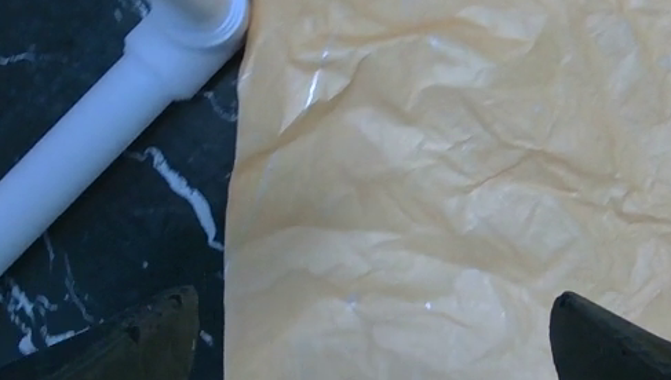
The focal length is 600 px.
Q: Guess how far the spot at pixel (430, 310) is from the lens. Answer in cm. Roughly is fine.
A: 28 cm
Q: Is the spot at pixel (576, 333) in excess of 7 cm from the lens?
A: yep
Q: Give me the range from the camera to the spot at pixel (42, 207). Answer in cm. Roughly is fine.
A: 25 cm
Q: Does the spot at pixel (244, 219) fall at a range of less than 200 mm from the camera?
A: nope
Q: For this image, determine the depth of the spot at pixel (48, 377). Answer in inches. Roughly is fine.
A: 4 in
